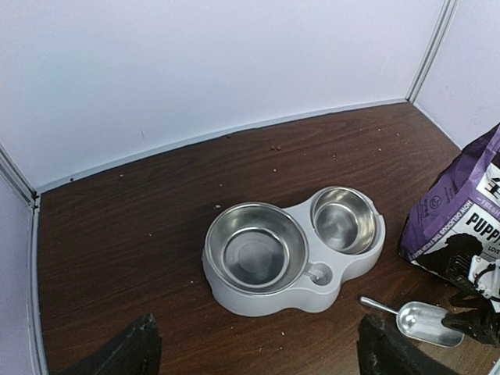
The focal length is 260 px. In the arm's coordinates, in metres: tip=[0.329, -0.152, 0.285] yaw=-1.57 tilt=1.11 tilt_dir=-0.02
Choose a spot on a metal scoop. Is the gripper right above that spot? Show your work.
Metal scoop: at (419, 318)
Going straight down, the gripper lands at: (247, 364)
Error right in the picture: about 0.259 m
Error up in the picture: about 0.044 m
Picture right, in the arm's axes = (cos(yaw), sin(yaw)) = (cos(-1.57), sin(-1.57)) = (0.001, -1.000)
Picture up, in the arm's axes = (-sin(yaw), cos(yaw)) = (1.000, 0.001)
Move = error right * picture right + error up * picture up = 0.259 * (0.001, -1.000) + 0.044 * (1.000, 0.001) = (0.044, -0.259) m
Goal = tip + move = (0.329, -0.152) + (0.044, -0.259) = (0.373, -0.411) m
Length of the move = sqrt(0.044^2 + (-0.259)^2) = 0.263 m
Lined up (within 0.02 m)? 0.263 >= 0.02, so no
